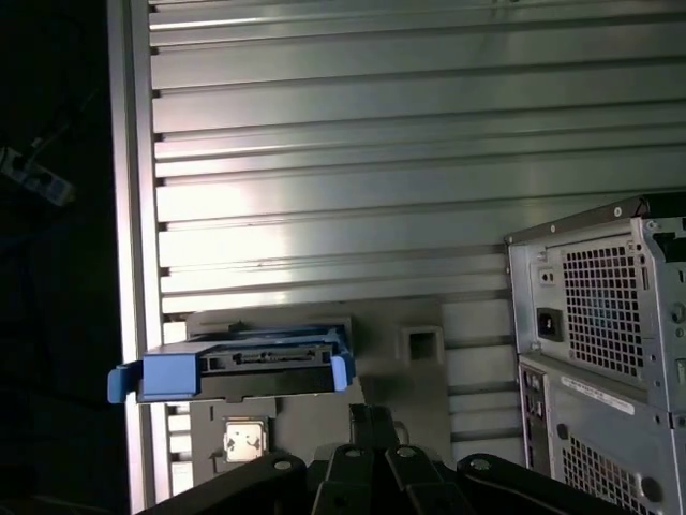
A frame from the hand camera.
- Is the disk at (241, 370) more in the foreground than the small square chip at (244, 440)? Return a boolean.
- True
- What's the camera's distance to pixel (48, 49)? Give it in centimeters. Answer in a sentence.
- The estimated depth of pixel (48, 49) from the camera is 120.7 cm.
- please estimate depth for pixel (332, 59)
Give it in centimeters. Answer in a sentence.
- Relative to the camera, pixel (332, 59) sits at a depth of 37.6 cm.
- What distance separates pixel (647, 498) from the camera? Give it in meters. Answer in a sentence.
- Along the camera's viewing axis, pixel (647, 498) is 0.211 m out.
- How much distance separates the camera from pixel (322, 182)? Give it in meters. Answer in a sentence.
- Along the camera's viewing axis, pixel (322, 182) is 0.371 m out.
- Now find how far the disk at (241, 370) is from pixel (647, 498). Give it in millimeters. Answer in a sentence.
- Going straight from pixel (647, 498) to the disk at (241, 370) covers 214 mm.
